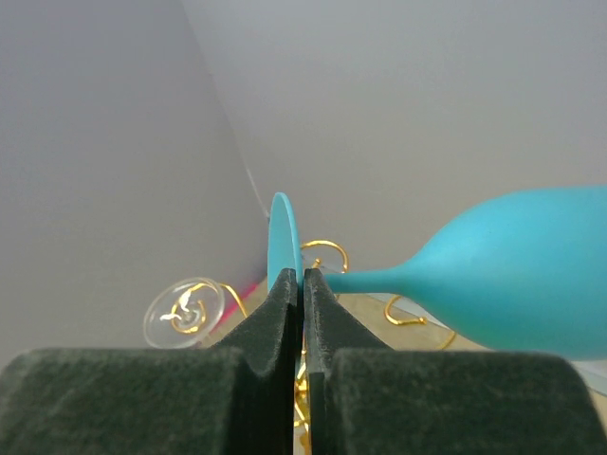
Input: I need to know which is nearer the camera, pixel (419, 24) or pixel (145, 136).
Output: Pixel (419, 24)
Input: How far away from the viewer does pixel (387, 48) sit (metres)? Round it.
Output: 0.45 m
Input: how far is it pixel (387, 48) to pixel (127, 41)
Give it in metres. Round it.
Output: 0.35 m
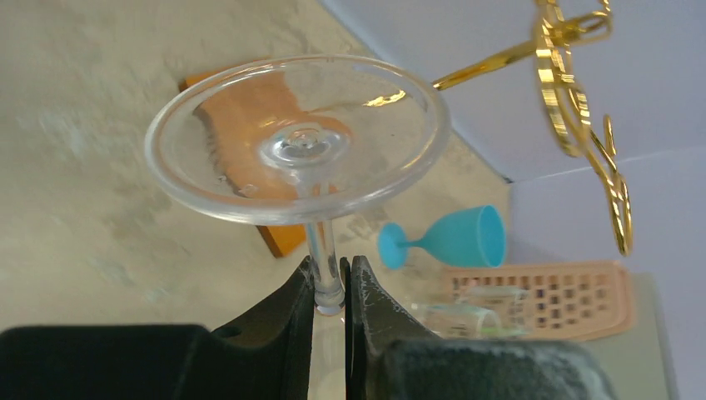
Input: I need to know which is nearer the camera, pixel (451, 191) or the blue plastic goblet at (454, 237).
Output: The blue plastic goblet at (454, 237)
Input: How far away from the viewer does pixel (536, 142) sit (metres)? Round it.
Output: 0.84 m
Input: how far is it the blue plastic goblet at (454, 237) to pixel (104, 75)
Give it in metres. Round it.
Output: 0.41 m
